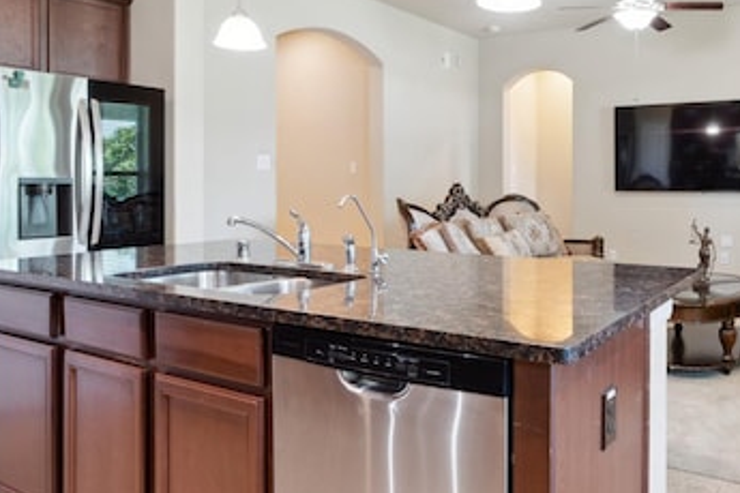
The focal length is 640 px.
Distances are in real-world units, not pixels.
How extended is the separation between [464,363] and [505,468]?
0.68 ft

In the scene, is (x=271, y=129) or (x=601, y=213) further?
(x=601, y=213)

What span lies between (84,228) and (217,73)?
4.59 ft

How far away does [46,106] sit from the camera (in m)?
3.80

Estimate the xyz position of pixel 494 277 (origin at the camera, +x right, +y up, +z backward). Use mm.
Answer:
(402, -98, -1985)

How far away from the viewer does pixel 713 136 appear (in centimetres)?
586

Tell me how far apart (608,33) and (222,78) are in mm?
4153

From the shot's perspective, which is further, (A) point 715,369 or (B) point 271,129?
(B) point 271,129

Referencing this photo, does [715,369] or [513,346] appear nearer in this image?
[513,346]

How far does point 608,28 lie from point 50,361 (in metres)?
6.10

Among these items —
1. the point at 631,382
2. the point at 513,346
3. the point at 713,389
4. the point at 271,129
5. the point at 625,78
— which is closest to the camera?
the point at 513,346

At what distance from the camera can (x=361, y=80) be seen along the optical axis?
6923 mm

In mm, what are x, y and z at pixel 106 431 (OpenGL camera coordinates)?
(-734, -530, -2073)

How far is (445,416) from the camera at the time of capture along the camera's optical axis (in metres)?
1.27

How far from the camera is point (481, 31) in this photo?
697 cm

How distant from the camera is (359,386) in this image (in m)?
1.41

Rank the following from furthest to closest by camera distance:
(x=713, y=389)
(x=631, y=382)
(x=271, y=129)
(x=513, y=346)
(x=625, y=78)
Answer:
(x=625, y=78) > (x=271, y=129) > (x=713, y=389) > (x=631, y=382) > (x=513, y=346)

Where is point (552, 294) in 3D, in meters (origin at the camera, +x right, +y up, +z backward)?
(0.49, -0.13, -1.63)

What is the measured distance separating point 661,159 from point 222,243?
16.1 ft

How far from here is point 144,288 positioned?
1.85 m

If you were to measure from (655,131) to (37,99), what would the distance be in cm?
535

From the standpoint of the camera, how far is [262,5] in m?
5.00

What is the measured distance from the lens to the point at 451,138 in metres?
7.05
